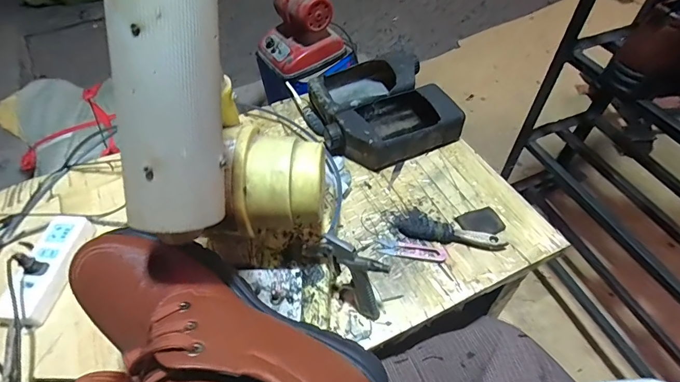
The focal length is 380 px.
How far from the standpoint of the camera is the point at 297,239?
49.6cm

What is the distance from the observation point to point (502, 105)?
1.55 m

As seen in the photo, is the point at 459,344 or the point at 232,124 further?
the point at 459,344

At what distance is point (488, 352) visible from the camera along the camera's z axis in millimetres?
487

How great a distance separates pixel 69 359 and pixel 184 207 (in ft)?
1.29

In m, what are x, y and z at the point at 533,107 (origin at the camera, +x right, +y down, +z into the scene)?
(0.439, -0.190, 0.852)

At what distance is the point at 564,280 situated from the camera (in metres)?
0.95

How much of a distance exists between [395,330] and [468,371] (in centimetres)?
11.5

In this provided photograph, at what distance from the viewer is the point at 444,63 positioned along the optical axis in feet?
5.08

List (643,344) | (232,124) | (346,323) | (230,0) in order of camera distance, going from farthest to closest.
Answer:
(230,0) > (643,344) > (346,323) > (232,124)

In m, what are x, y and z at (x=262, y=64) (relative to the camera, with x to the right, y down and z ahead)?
(-0.234, -0.383, 1.141)

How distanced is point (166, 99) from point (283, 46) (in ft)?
3.00

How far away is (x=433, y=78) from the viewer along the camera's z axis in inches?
62.30

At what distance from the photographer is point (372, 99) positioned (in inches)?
26.51

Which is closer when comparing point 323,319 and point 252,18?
point 323,319

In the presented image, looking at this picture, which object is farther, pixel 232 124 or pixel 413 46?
pixel 413 46

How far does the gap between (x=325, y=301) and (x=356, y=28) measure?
1.74 metres

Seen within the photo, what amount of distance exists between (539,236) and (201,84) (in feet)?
1.67

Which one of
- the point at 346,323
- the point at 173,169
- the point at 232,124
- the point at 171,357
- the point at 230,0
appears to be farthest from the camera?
the point at 230,0

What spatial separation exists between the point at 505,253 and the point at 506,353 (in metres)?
0.13

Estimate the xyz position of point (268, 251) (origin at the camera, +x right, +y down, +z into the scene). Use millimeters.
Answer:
(-93, 78, 488)

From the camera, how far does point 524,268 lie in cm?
51.6

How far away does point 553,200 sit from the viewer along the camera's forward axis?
116.9 centimetres
